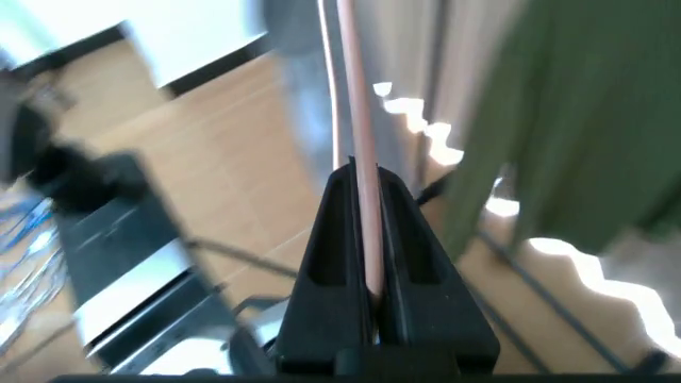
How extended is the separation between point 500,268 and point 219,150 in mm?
1274

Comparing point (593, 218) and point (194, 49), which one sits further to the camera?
point (194, 49)

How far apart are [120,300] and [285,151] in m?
1.162

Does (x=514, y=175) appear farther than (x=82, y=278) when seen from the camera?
Yes

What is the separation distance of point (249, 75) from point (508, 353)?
1678 millimetres

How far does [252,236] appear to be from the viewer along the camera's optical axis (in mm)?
1352

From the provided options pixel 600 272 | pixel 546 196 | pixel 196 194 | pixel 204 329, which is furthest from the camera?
pixel 196 194

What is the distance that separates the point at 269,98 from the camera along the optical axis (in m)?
1.722

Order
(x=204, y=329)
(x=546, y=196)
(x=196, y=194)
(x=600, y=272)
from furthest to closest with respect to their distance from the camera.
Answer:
1. (x=196, y=194)
2. (x=600, y=272)
3. (x=546, y=196)
4. (x=204, y=329)

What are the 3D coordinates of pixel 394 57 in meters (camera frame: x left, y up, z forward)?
(-0.203, 0.490, 1.267)

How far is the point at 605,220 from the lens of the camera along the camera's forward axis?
58.4 cm

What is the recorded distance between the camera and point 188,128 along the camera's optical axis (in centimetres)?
176.5

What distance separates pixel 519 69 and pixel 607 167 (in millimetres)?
221

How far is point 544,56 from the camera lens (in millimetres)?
416

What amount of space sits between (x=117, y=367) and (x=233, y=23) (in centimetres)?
192.2

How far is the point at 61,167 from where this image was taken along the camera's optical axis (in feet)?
1.461

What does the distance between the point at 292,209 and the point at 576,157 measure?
102.4cm

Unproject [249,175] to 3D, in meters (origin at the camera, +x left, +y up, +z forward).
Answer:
(0.387, 0.076, 1.517)

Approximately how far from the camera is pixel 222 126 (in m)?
1.714

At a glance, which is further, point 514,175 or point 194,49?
point 194,49

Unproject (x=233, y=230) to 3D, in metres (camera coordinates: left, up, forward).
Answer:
(0.418, -0.151, 1.387)

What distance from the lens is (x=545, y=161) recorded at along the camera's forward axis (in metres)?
0.536

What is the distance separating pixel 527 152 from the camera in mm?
552
